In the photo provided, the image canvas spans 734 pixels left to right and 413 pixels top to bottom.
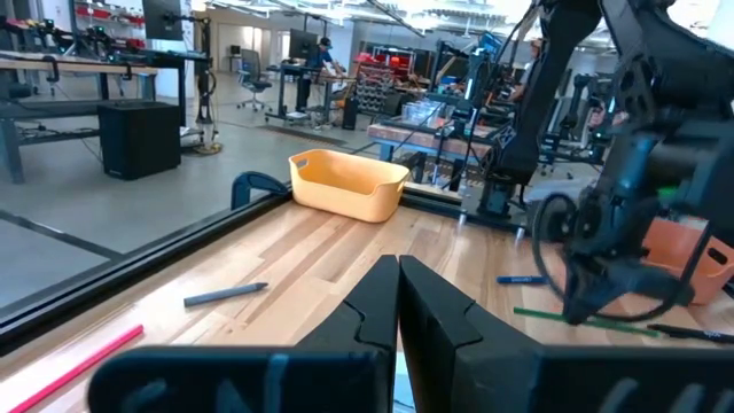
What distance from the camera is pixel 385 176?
0.718m

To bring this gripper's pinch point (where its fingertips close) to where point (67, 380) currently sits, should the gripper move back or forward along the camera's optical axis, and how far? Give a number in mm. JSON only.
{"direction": "forward", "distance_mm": 163}

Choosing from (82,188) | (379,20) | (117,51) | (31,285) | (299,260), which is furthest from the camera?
(379,20)

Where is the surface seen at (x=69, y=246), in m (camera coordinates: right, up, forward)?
(-1.646, -0.200, 2.017)

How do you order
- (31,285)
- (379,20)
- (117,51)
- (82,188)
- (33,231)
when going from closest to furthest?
(31,285)
(33,231)
(82,188)
(117,51)
(379,20)

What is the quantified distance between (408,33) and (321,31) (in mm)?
1070

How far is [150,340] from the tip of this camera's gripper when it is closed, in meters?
0.307

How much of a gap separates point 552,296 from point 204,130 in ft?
14.351

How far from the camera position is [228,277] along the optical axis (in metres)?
0.430

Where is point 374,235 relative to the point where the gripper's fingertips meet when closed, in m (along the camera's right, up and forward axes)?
(-0.002, -0.022, 0.484)

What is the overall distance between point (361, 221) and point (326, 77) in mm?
4426

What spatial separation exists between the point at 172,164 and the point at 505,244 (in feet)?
11.534

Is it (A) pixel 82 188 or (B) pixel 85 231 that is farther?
(A) pixel 82 188

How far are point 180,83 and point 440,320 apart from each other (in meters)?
4.295

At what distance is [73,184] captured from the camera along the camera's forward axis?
2.809 metres

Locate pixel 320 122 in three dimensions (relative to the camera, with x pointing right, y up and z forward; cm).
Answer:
(-66.2, 118.6, 504.0)

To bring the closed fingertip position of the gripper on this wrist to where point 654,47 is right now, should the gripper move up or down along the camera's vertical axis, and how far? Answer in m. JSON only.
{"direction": "up", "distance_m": 0.163}

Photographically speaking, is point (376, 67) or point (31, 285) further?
point (376, 67)

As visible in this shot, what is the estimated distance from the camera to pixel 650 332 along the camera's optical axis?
17.35 inches

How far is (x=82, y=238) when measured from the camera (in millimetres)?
2105

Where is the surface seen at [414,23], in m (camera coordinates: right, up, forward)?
(0.534, 2.198, 4.368)

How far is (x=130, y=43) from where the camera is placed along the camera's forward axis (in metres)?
3.400

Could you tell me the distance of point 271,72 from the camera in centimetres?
479.9

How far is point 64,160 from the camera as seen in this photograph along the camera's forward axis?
128.09 inches

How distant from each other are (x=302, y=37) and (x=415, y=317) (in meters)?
5.021

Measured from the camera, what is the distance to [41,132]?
3212mm

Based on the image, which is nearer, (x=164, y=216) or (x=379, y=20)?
(x=164, y=216)
